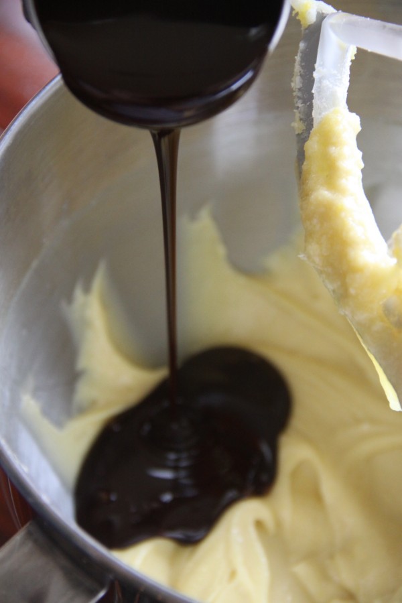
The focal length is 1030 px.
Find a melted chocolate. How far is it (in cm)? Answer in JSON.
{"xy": [185, 451], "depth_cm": 45.9}
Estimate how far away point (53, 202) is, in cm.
41.4
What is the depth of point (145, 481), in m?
0.45
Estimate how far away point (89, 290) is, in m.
0.46
